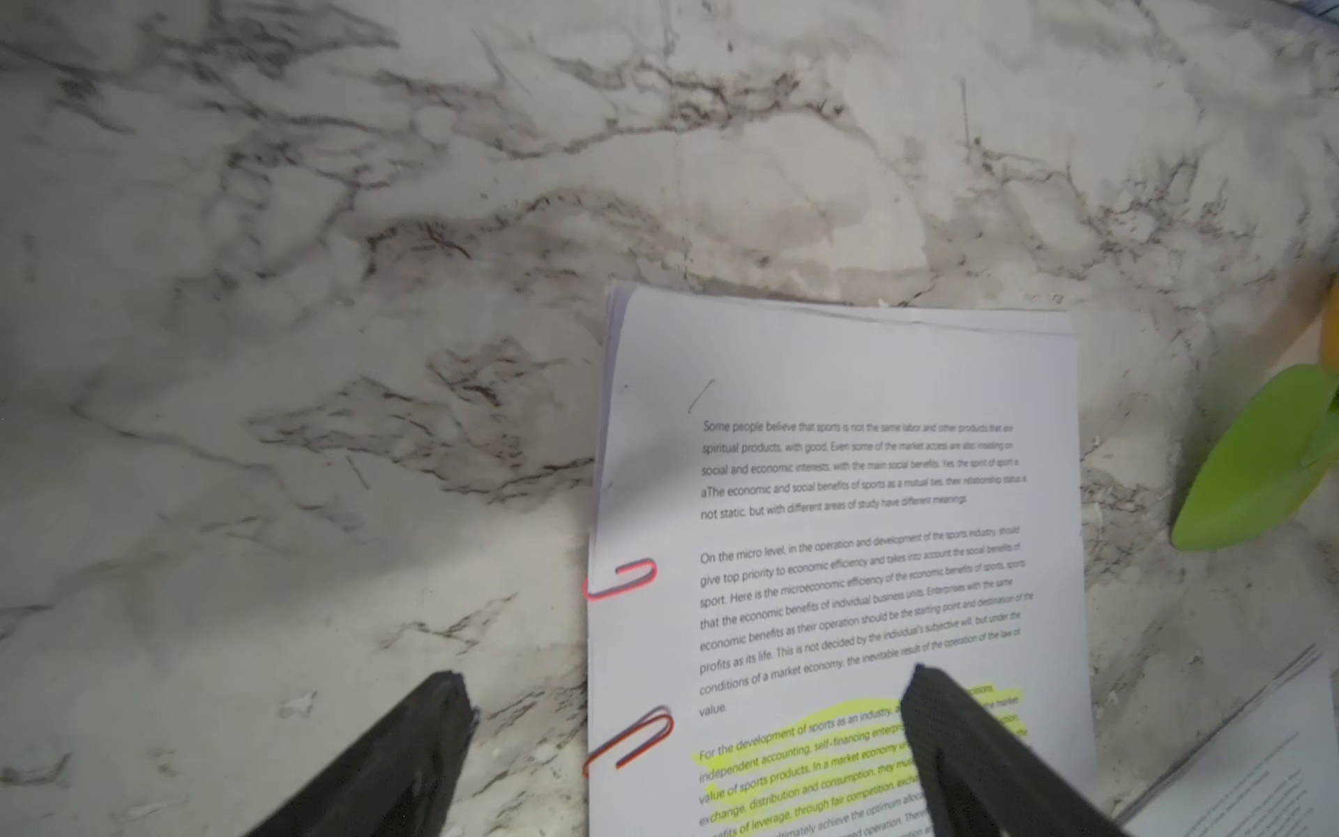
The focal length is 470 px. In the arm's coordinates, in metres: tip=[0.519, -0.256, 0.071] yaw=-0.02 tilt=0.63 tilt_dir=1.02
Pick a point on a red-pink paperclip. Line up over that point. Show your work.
Red-pink paperclip: pixel (644, 579)
Where the gripper would land: (621, 618)
Offset right in the picture ~ 0.007 m
Offset up in the picture ~ 0.010 m
Picture right, in the arm's axes = (cos(yaw), sin(yaw)) = (cos(-0.02), sin(-0.02)) = (1.000, -0.020)
Picture up, in the arm's axes = (-sin(yaw), cos(yaw)) = (0.020, 1.000)
Move = offset right * picture right + offset up * picture up = 0.007 * (1.000, -0.020) + 0.010 * (0.020, 1.000) = (0.007, 0.010) m
Goal = tip + move = (0.519, -0.256) + (0.007, 0.010) = (0.526, -0.246) m
Length of the move = sqrt(0.007**2 + 0.010**2) = 0.012 m
Already lined up (within 0.02 m)? 0.012 < 0.02, so yes
